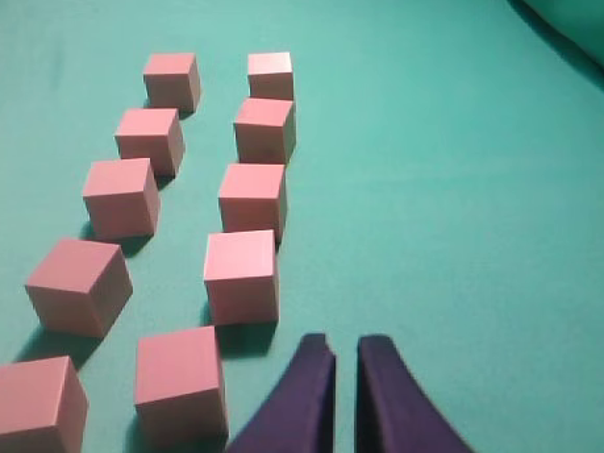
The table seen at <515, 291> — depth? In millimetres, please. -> Approximately 303 mm.
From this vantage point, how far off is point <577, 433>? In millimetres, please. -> Close to 246 mm.
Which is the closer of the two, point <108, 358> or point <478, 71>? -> Point <108, 358> is closer to the camera.
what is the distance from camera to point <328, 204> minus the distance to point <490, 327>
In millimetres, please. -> That's about 71 mm.
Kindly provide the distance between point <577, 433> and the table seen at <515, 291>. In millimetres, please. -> About 75 mm.
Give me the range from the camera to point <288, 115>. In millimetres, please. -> Roughly 386 mm from the viewpoint.
